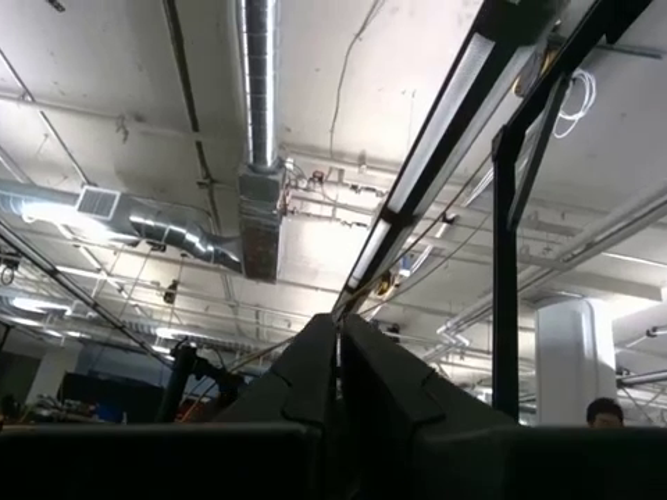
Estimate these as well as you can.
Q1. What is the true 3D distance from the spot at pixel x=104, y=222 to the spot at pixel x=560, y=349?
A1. 3.84 meters

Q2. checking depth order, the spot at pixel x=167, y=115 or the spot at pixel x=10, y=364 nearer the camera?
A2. the spot at pixel x=167, y=115

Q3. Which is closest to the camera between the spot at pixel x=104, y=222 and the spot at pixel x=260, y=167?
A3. the spot at pixel x=260, y=167

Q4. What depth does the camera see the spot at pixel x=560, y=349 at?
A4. 3.79 meters

